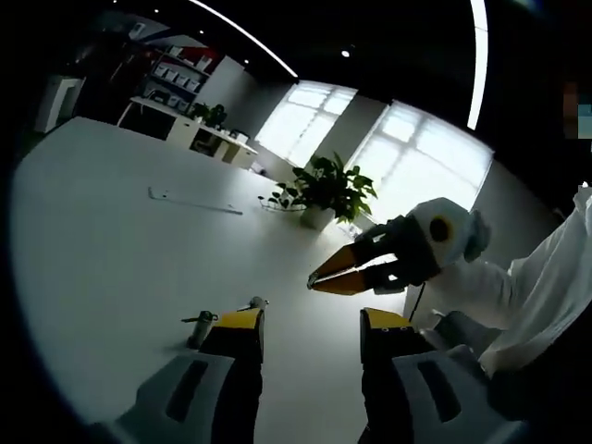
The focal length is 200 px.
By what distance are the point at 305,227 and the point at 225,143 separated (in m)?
3.089

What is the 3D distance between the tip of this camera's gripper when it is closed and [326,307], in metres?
0.313

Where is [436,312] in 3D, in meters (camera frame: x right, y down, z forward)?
(1.155, 0.775, 1.376)

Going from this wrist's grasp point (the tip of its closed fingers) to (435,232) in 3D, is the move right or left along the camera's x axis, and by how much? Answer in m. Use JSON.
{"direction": "right", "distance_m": 0.121}

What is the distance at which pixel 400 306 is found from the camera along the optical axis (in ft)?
2.236

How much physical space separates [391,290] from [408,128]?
9.565 feet

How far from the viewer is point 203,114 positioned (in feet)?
7.951

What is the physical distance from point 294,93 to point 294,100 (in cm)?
22.0

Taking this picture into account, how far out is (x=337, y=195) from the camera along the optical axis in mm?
851

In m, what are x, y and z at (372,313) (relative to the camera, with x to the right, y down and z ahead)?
(0.038, 0.051, 0.104)

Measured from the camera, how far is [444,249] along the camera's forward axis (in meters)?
0.157

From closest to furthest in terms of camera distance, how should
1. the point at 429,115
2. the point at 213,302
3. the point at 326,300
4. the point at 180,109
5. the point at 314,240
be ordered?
the point at 213,302
the point at 326,300
the point at 314,240
the point at 429,115
the point at 180,109

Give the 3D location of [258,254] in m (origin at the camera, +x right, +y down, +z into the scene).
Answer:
(-0.112, 0.064, 0.431)

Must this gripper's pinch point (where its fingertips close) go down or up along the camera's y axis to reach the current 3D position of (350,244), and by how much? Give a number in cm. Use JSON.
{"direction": "up", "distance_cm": 4.0}

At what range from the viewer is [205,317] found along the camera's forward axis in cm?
15.0

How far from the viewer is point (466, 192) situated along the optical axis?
6.087 feet

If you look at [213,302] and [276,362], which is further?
[213,302]

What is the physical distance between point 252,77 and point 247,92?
1.652 ft

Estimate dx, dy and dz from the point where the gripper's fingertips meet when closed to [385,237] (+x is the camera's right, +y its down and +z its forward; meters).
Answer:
(0.079, -0.047, 0.084)

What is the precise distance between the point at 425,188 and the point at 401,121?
1.071m

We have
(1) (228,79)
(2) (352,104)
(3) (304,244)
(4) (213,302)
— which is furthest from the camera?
(1) (228,79)

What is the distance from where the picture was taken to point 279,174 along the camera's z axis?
134.51 inches

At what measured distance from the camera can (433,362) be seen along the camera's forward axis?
54mm

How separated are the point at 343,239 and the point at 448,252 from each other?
3.152 feet

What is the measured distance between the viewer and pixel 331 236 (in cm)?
101.3

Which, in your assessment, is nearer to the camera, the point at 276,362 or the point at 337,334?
the point at 276,362

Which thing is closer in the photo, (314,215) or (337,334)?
(337,334)
